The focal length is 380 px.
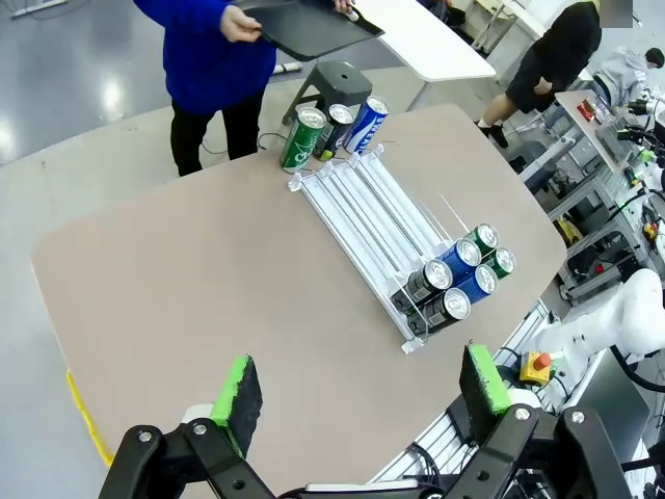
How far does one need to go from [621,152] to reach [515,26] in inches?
79.71

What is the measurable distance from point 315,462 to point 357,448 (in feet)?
0.24

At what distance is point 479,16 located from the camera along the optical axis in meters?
3.20

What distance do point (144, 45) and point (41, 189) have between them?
1.20 metres

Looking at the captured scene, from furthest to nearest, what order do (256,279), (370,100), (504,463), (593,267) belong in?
1. (593,267)
2. (370,100)
3. (256,279)
4. (504,463)

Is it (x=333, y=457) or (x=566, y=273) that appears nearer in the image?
(x=333, y=457)

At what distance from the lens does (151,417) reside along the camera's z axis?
0.44 m

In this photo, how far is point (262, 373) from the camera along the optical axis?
530 millimetres

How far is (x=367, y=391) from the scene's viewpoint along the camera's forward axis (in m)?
0.58

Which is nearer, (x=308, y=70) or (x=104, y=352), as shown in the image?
(x=104, y=352)

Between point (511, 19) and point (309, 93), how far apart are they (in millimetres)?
2521

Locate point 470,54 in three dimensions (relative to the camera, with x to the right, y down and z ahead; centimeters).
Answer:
(59.0, -85.3, 138.1)

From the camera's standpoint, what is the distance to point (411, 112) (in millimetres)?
958

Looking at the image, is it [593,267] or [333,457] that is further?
[593,267]

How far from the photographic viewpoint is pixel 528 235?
3.051 ft

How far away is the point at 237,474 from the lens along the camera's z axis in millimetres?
84

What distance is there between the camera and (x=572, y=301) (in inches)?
89.89

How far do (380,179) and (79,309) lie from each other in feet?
2.04

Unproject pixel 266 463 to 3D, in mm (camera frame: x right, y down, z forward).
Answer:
(-93, 295, 472)

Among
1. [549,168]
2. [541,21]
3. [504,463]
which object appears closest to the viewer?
[504,463]

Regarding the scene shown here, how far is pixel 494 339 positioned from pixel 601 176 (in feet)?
5.80

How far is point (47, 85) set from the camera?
1.53m

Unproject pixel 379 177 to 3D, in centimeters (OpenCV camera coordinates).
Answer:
(10.2, -16.4, 78.7)
